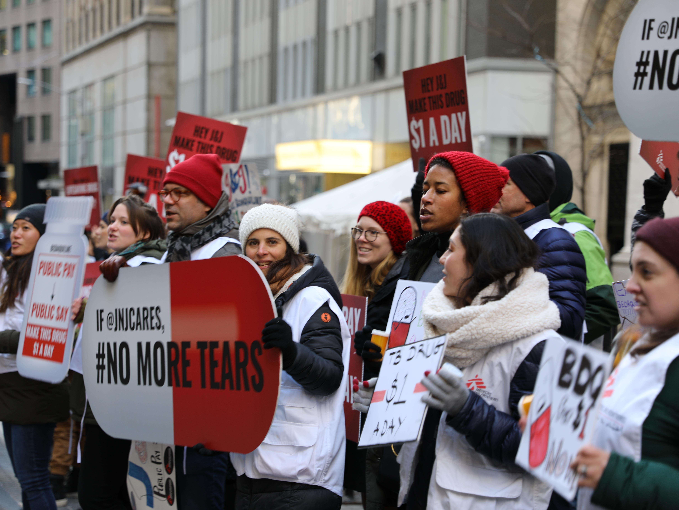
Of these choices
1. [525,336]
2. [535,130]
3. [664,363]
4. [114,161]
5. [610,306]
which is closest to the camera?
[664,363]

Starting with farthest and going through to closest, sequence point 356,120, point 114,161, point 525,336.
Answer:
1. point 114,161
2. point 356,120
3. point 525,336

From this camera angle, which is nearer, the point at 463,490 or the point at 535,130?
the point at 463,490

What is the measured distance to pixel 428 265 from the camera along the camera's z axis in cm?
346

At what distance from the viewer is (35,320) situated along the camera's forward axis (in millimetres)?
4340

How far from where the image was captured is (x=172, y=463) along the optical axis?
12.1 feet

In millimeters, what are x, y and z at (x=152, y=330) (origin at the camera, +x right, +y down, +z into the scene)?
(-853, 346, 3386)

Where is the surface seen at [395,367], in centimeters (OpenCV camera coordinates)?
(20, 39, 263)

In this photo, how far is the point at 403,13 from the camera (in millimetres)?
23363

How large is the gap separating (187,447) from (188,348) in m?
0.65

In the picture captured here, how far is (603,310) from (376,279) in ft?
4.57

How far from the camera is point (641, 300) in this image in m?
1.98

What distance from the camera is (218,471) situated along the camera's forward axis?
151 inches

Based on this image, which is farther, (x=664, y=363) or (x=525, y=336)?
(x=525, y=336)

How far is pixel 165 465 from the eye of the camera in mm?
3704

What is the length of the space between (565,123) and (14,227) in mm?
16551

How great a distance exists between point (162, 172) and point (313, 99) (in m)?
20.0

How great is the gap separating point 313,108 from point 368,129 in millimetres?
4300

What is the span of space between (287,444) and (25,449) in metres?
2.28

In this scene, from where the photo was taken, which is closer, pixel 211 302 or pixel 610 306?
pixel 211 302

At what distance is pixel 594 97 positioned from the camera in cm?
1636

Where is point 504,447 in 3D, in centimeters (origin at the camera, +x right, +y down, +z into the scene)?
(53, 61, 238)

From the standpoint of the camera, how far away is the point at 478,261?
2.56 metres
